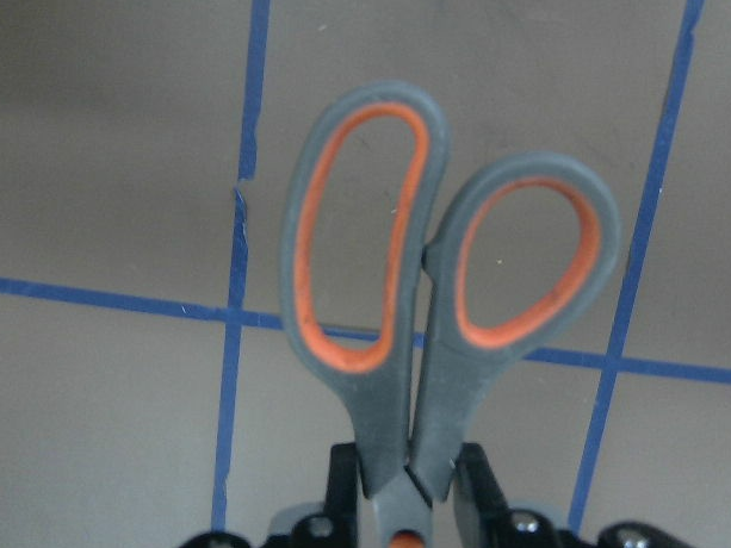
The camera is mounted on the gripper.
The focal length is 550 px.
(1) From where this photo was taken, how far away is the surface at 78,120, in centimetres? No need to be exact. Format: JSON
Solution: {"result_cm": 32}
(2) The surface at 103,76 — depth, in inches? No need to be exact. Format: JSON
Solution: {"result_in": 12}
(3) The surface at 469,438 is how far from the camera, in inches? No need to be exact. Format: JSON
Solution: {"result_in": 14}
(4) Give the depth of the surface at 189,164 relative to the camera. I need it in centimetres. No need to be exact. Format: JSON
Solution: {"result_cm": 33}
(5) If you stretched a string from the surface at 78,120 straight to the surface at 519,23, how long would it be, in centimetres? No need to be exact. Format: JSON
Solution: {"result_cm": 26}
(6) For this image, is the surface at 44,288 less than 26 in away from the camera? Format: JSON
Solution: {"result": true}
